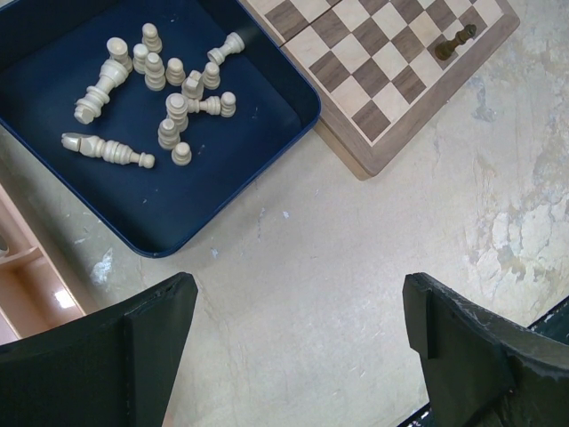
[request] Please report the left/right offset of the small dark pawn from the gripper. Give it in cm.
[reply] From here, 13.3 centimeters right.
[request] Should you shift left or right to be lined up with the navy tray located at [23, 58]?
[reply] Left.
